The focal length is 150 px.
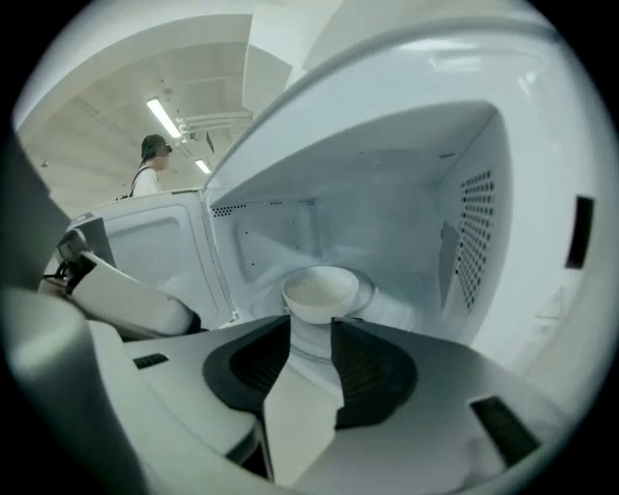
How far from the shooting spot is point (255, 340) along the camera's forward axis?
6.7cm

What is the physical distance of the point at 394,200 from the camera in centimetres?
25.7

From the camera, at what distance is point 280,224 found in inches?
12.47

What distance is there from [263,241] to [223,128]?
3395 millimetres

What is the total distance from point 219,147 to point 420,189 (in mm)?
4137

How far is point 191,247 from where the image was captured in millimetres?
184

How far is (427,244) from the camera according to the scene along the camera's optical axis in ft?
0.73

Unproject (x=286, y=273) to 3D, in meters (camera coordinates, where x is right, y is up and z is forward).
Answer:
(-0.055, -0.064, 0.327)

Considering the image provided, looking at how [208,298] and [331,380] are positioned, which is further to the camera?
[208,298]

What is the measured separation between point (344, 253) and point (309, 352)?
0.28 m

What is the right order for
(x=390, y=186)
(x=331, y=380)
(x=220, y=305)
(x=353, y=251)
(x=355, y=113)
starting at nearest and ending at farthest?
(x=355, y=113) → (x=331, y=380) → (x=220, y=305) → (x=390, y=186) → (x=353, y=251)

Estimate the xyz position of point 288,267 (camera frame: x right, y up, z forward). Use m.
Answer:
(-0.052, -0.053, 0.340)

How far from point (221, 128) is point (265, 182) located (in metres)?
3.17

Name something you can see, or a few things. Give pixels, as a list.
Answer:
- glass turntable (364, 290)
- white bowl (319, 290)

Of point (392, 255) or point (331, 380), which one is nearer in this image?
point (331, 380)

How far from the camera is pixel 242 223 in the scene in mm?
242

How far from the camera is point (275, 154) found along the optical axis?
7.1cm

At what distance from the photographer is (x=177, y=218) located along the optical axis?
0.543 feet
